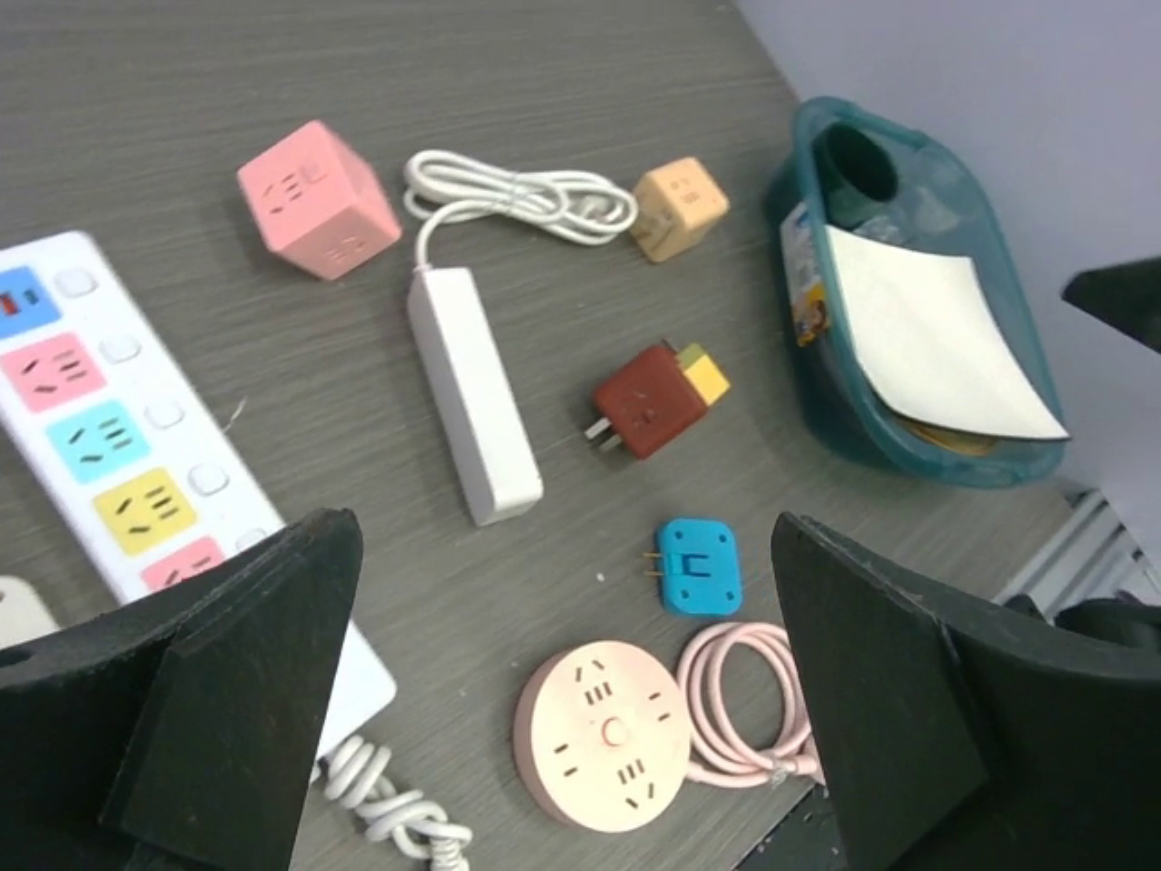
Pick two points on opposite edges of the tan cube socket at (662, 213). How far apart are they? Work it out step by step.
Actual size ~ 7.6 cm
Edge pixels: (632, 233), (713, 182)
Apparent size = sqrt((713 - 632)**2 + (233 - 182)**2) = 96 px
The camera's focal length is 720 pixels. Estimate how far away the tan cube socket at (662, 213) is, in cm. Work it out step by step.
Depth = focal length * actual size / apparent size = 720 * 7.6 / 96 = 57.0 cm
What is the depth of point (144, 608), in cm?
9.1
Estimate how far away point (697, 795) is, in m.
0.43
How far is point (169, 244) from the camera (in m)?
0.42
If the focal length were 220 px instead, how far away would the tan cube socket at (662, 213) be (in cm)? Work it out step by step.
Depth = focal length * actual size / apparent size = 220 * 7.6 / 96 = 17.4 cm
